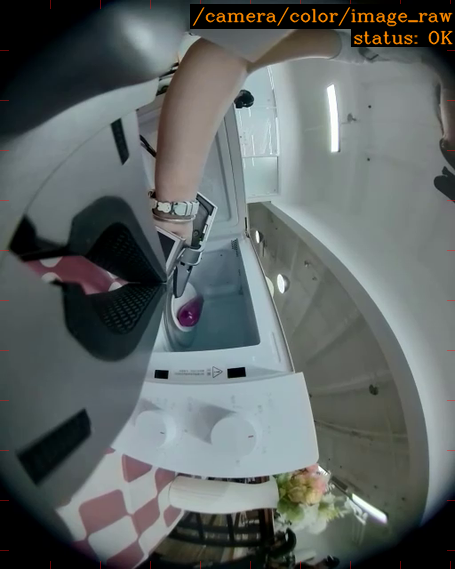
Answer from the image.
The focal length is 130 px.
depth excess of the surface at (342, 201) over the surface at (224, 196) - 1781 mm
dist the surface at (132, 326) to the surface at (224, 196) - 318 mm
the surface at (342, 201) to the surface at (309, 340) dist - 3775 mm
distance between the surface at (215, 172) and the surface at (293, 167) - 3727 mm
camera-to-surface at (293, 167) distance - 2427 mm
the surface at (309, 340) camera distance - 3598 mm
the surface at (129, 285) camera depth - 95 mm
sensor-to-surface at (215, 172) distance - 237 mm
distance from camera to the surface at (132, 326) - 61 mm
